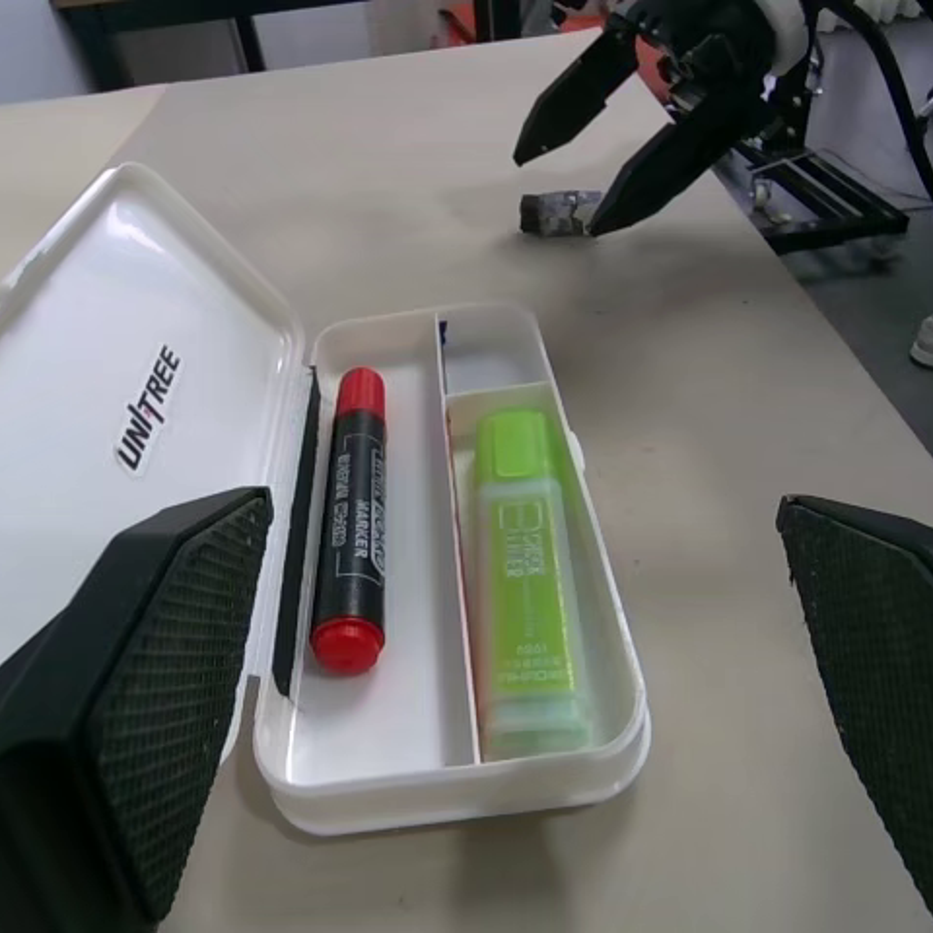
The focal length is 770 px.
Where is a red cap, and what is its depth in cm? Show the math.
Location: (348, 642)
Opposite edges: (311, 645), (381, 645)
Size in pixels = 381 - 311 = 70 px
Physical size ≈ 1.7 cm
Depth = focal length * physical size / size in pixels = 770 * 1.7 / 70 = 18.7 cm
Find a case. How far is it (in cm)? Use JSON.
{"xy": [133, 378], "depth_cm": 20.9}
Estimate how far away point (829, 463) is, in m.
0.241
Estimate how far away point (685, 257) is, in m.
0.350
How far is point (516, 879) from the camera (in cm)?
15.9
